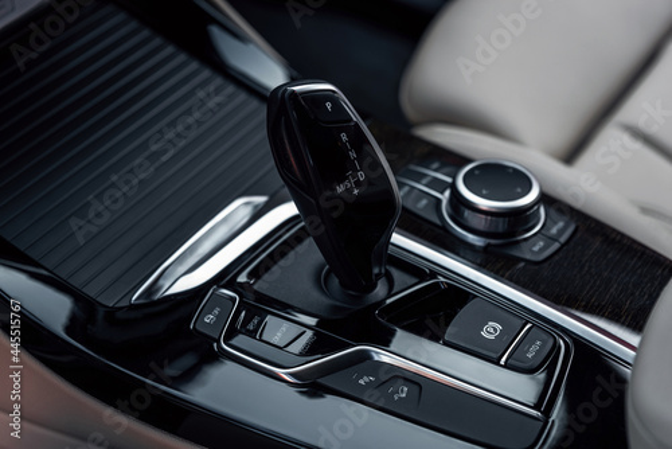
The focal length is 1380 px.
* **the glossy black shift lever @ <335, 180> len:** 10.4 cm.
* **the rotary control knob @ <493, 203> depth from viewpoint:** 74.0 cm.
* **the glossy black shift lever @ <335, 180> est. width:** 4.8 cm.
* **the control button @ <484, 330> - width:** 3.6 cm.
* **dist the rotary control knob @ <493, 203> to the chrome trim strip @ <355, 359>:** 12.5 cm.
